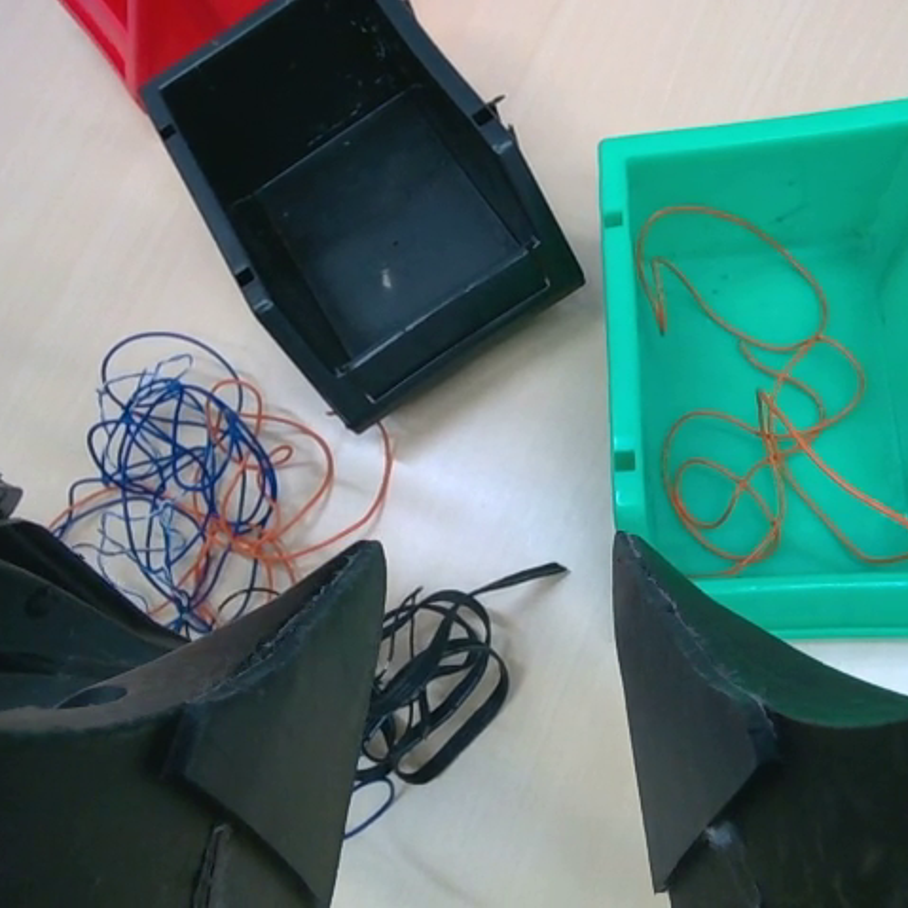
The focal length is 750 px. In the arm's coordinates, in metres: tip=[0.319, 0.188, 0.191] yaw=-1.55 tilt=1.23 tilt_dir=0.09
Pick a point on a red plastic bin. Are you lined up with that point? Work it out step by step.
Red plastic bin: at (146, 35)
Where the gripper would land if lowered straight down: (597, 644)
Error right in the picture ≈ -0.202 m
Error up in the picture ≈ 0.292 m
Picture right, in the arm's axes = (cos(yaw), sin(yaw)) = (cos(-1.55), sin(-1.55)) = (0.021, -1.000)
Picture up, in the arm's axes = (-sin(yaw), cos(yaw)) = (1.000, 0.021)
Move = error right × picture right + error up × picture up = -0.202 × (0.021, -1.000) + 0.292 × (1.000, 0.021) = (0.288, 0.208) m
Target = tip + move = (0.319, 0.188) + (0.288, 0.208) = (0.607, 0.396) m
Distance to move = √(0.288² + 0.208²) = 0.355 m
Lined up (within 0.02 m)? 0.355 ≥ 0.02, so no
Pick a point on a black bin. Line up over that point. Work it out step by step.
Black bin: at (374, 207)
Where the gripper would land if lowered straight down: (597, 644)
Error right in the picture ≈ -0.102 m
Error up in the picture ≈ 0.217 m
Picture right, in the arm's axes = (cos(yaw), sin(yaw)) = (cos(-1.55), sin(-1.55)) = (0.021, -1.000)
Picture up, in the arm's axes = (-sin(yaw), cos(yaw)) = (1.000, 0.021)
Move = error right × picture right + error up × picture up = -0.102 × (0.021, -1.000) + 0.217 × (1.000, 0.021) = (0.215, 0.107) m
Target = tip + move = (0.319, 0.188) + (0.215, 0.107) = (0.534, 0.295) m
Distance to move = √(0.215² + 0.107²) = 0.240 m
Lined up before the move (within 0.02 m)? 0.240 ≥ 0.02, so no
